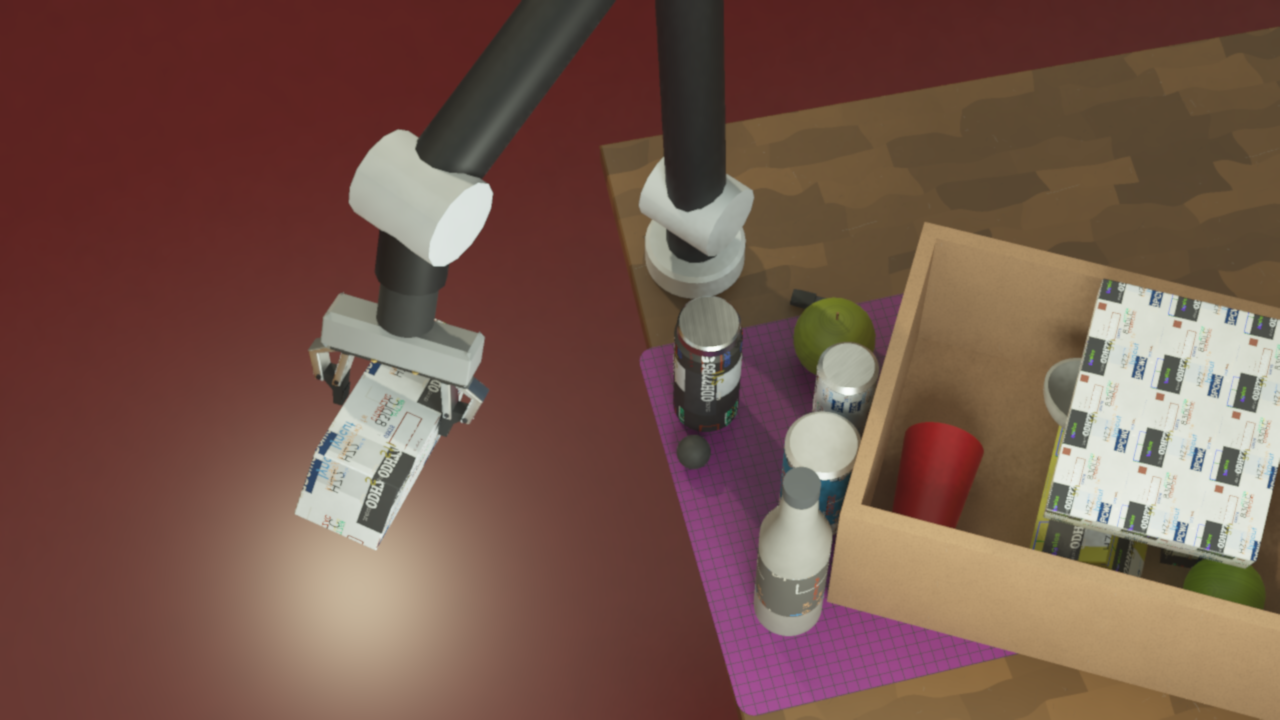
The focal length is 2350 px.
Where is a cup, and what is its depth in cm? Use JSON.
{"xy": [936, 472], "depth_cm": 204.8}
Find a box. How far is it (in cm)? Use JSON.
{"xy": [372, 454], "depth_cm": 178.5}
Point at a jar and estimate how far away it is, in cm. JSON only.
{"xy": [707, 364], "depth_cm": 203.7}
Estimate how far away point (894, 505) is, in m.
2.06
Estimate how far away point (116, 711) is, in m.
2.76
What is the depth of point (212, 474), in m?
2.92
